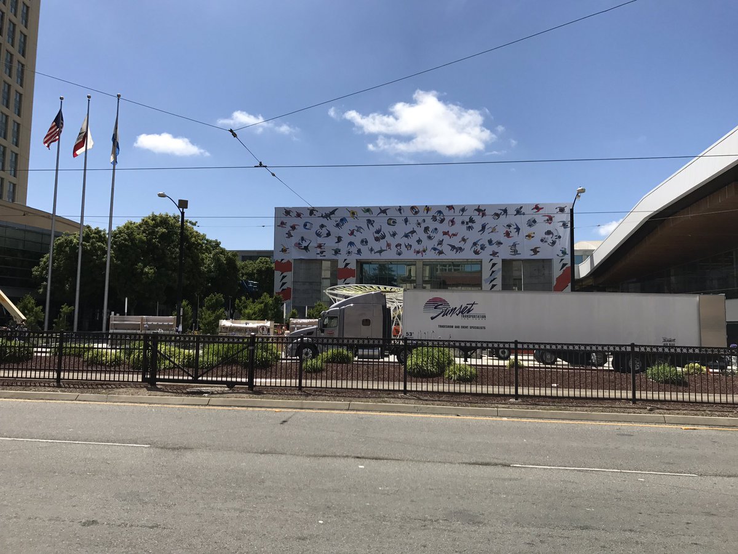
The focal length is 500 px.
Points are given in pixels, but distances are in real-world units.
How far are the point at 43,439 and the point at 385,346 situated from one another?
7.52m

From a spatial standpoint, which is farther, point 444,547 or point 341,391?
point 341,391

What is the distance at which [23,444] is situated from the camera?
734 cm

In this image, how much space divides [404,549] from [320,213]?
56871 millimetres

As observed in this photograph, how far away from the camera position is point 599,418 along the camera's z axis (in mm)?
10438

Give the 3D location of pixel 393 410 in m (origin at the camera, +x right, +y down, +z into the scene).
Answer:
(0.54, 2.91, 10.91)

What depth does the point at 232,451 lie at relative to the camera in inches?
283

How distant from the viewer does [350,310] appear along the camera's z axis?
2419 centimetres

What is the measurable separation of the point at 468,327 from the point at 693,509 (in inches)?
754

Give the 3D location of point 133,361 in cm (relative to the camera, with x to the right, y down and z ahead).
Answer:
(-647, 230, 1376)

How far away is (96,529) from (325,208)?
185 feet

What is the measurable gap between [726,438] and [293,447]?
7.62 m

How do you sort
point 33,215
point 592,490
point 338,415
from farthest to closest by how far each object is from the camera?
point 33,215
point 338,415
point 592,490

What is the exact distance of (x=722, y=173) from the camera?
24.5m

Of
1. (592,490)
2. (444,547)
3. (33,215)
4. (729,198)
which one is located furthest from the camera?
(33,215)

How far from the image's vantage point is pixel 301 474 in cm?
618

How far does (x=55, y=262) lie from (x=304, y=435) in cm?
4463

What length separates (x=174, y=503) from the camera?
5.05 m

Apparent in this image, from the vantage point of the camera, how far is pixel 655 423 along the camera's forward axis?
33.6 ft

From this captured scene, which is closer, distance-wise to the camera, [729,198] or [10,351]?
[10,351]

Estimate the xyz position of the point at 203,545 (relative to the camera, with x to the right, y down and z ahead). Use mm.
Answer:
(-1344, 2184, 4078)

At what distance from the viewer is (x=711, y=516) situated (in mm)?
5047
